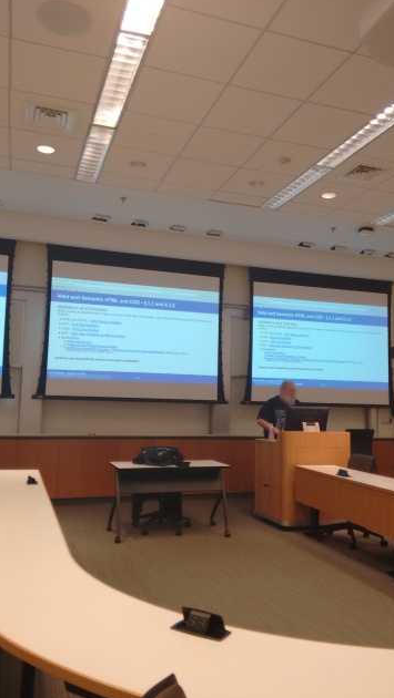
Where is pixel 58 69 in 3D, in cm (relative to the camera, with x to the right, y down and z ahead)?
(-93, -188, 343)

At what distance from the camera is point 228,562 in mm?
4105

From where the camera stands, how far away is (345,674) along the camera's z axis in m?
1.11

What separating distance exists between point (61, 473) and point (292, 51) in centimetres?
492

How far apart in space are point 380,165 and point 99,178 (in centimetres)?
273

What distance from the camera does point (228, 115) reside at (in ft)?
13.0

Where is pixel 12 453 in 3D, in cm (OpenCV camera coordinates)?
(-213, 121, 592)

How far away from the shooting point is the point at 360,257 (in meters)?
7.99

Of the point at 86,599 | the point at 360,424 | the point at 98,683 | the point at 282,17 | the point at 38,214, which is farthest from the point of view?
the point at 360,424

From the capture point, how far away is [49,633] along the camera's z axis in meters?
1.25

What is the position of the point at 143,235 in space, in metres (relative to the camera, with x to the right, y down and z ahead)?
(-0.72, -1.55, 6.97)

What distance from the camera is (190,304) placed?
702cm

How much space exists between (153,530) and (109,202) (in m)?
3.66

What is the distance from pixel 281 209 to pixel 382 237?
6.15 ft

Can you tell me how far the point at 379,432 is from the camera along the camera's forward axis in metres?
7.97

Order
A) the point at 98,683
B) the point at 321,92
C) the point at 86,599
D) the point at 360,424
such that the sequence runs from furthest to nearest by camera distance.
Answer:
the point at 360,424, the point at 321,92, the point at 86,599, the point at 98,683

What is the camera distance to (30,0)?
9.26ft

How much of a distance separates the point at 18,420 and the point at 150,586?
357 cm

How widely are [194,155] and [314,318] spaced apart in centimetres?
369

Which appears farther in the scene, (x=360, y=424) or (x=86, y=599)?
(x=360, y=424)

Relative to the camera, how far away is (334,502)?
4.30m

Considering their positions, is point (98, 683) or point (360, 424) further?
point (360, 424)

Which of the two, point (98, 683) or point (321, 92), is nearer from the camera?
point (98, 683)
